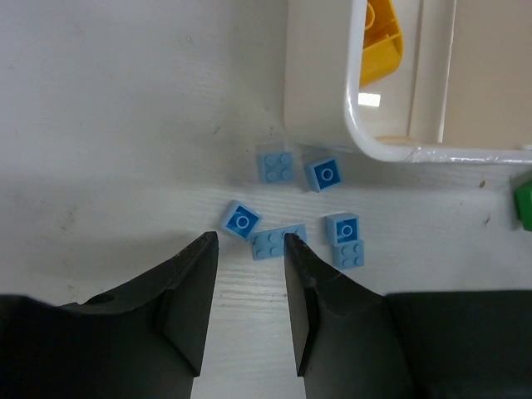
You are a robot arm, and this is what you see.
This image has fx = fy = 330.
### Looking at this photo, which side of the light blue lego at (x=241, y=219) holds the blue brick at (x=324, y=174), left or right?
right

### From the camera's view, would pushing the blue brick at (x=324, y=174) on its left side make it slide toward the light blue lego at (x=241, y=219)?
no

